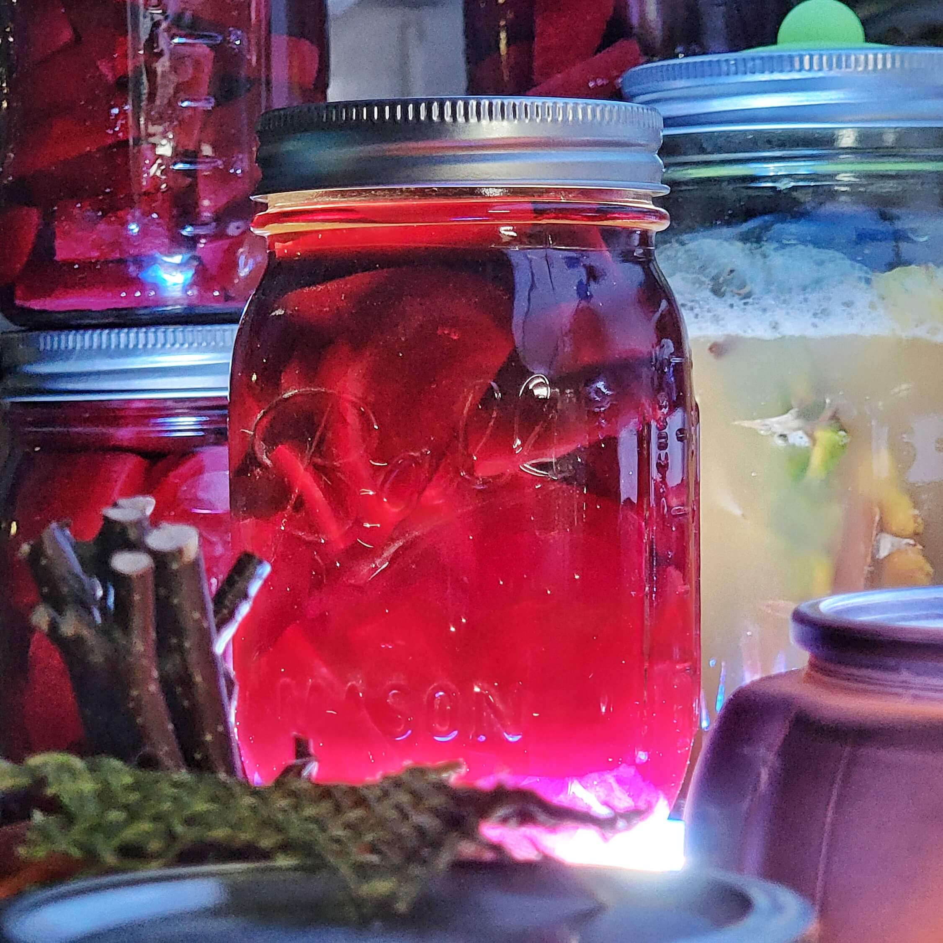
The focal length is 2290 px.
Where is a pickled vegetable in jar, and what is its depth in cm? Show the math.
Position in the image: (468, 455)
Edge pixels: (445, 105), (541, 840)
Span in the image = sqrt((541 - 445)^2 + (840 - 105)^2) = 741 px
True span ≈ 12.9 cm
Depth = focal length * true span / span in the image = 2290 * 12.9 / 741 = 39.9 cm
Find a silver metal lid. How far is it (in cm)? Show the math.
Position in the image: (460, 145)
Edge pixels: (259, 145), (658, 142)
Span in the image = sqrt((658 - 259)^2 + (145 - 142)^2) = 399 px
True span ≈ 6.8 cm
Depth = focal length * true span / span in the image = 2290 * 6.8 / 399 = 39.0 cm
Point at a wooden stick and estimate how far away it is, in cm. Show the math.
Position in the image: (189, 651)
Edge pixels: (169, 524), (212, 771)
Span in the image = sqrt((212 - 169)^2 + (771 - 524)^2) = 251 px
True span ≈ 4.3 cm
Depth = focal length * true span / span in the image = 2290 * 4.3 / 251 = 39.2 cm
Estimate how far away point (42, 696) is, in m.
0.472
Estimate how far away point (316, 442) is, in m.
0.404
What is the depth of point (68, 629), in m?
0.390
